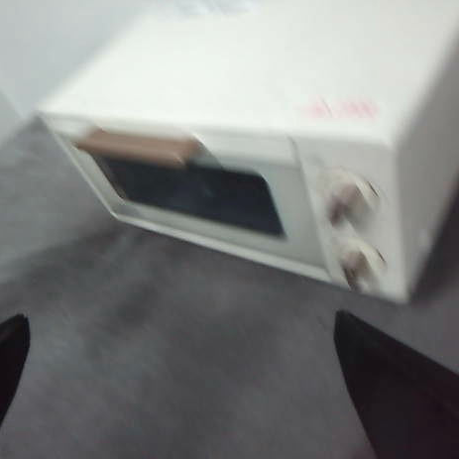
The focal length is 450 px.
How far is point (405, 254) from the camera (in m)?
0.324
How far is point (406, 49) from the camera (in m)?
0.296
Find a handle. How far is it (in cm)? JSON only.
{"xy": [168, 152], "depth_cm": 34.1}
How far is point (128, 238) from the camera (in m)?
0.584
